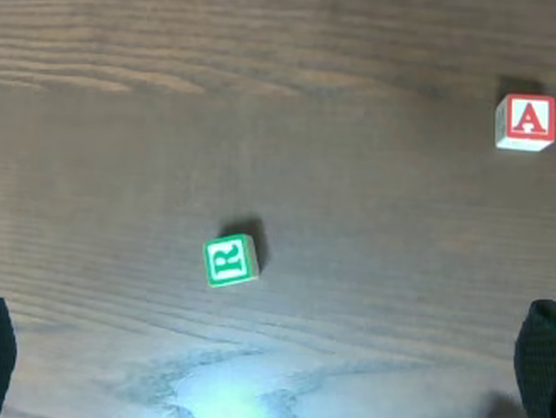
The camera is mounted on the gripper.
The green-faced cube @ column 230, row 259, when compared with the red-bordered cube @ column 528, row 109 in the photo, sits on the left.
The vertical direction in the picture that takes the red-bordered cube @ column 528, row 109 to the green-faced cube @ column 230, row 259 is down.
